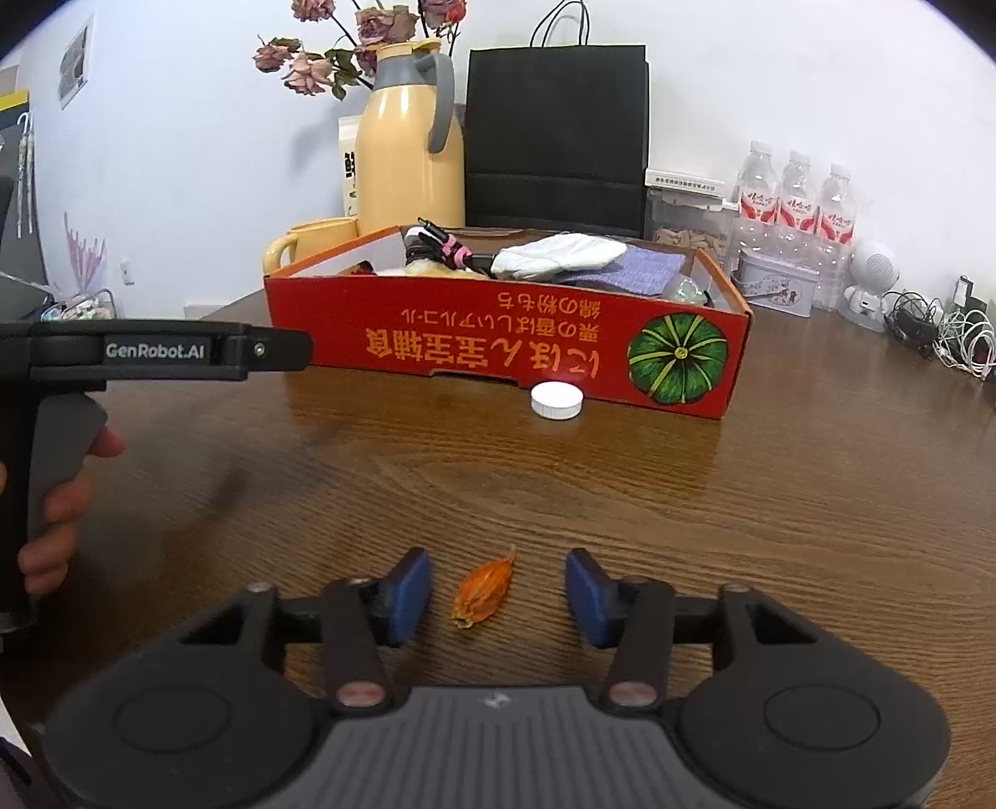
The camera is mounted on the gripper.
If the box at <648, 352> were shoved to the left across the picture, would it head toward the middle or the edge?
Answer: the middle
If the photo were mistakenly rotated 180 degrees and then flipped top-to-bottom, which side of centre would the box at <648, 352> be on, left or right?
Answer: left
